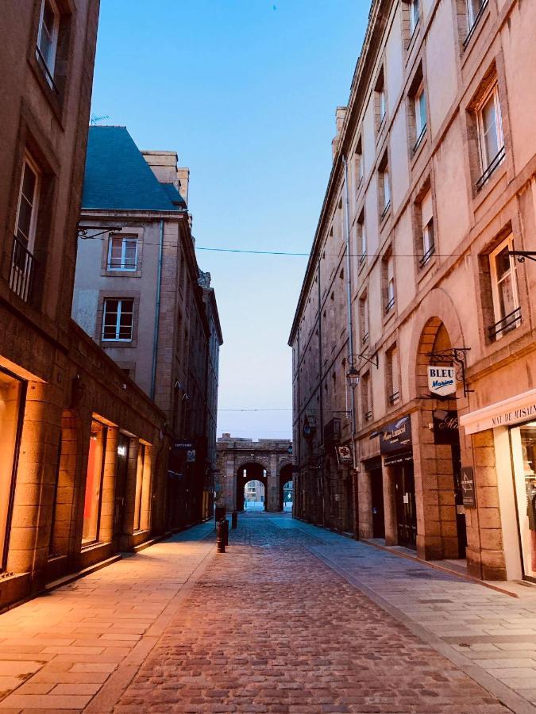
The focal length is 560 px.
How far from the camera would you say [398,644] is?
20.0ft

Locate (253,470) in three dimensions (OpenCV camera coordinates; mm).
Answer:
(-1980, 15678, 77562)

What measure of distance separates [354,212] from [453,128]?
417 inches

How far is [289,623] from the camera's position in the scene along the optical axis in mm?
7164

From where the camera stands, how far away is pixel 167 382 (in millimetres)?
23297

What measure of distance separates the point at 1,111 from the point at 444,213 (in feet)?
30.1

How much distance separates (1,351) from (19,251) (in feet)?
7.35

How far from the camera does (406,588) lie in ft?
32.3

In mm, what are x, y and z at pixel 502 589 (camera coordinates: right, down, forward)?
(3841, 3822, 9180)

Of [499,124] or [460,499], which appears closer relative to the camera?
[499,124]

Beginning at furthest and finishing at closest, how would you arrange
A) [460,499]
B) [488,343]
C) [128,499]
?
1. [128,499]
2. [460,499]
3. [488,343]

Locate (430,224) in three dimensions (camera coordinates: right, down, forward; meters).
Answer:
(4.15, -3.39, 14.28)

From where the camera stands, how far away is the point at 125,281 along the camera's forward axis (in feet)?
78.2

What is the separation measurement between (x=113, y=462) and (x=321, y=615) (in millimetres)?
8103

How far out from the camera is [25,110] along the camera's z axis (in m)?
8.39

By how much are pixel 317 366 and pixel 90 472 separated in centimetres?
2162

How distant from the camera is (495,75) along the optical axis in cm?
1064

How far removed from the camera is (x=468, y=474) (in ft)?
35.5

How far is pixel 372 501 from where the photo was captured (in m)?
19.8

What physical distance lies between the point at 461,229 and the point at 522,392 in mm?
4169

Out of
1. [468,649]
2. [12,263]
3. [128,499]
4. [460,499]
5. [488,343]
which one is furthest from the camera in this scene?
[128,499]

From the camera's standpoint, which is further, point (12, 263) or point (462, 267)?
point (462, 267)

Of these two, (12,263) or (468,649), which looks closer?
(468,649)
